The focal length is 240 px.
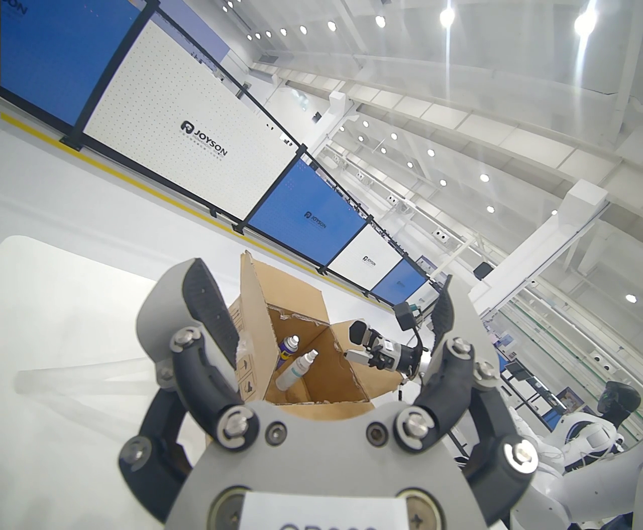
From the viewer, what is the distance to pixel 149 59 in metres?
1.609

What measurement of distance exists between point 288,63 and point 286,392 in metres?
13.169

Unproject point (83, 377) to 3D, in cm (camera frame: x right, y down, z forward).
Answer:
(-37.6, 17.2, 34.1)

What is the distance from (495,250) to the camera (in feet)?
28.757

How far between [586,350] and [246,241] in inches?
484.21

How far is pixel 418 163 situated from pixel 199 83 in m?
10.117

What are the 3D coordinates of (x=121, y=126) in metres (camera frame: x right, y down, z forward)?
(-1.632, -1.100, 1.784)

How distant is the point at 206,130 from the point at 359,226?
7.491ft

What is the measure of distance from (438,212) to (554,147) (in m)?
4.145

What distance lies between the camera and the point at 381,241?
4.060 metres

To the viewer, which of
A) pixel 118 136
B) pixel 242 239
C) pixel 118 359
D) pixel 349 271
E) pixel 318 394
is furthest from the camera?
pixel 349 271

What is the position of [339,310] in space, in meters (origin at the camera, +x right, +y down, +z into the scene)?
(0.161, 0.624, 3.287)

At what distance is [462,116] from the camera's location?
848.2 cm

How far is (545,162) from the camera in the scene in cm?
681.5

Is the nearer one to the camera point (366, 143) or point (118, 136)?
point (118, 136)

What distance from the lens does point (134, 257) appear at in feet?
4.626

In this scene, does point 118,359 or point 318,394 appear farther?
point 318,394

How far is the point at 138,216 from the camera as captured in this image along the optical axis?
169.3cm

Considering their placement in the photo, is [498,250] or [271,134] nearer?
[271,134]

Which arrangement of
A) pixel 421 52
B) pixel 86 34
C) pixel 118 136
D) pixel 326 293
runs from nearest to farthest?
1. pixel 86 34
2. pixel 118 136
3. pixel 326 293
4. pixel 421 52

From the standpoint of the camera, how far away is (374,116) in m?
10.509

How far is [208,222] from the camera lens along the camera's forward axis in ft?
7.881

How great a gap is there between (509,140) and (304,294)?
9992 millimetres
